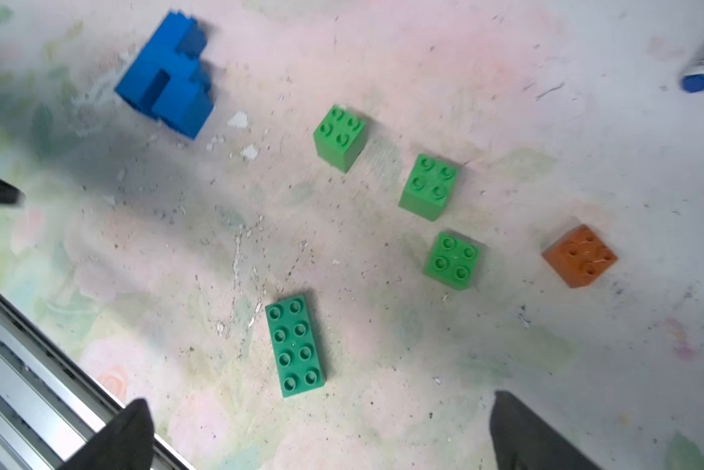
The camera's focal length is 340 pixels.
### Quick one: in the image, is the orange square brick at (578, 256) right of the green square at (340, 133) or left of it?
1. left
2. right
2

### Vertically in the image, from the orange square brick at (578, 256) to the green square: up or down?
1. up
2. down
1

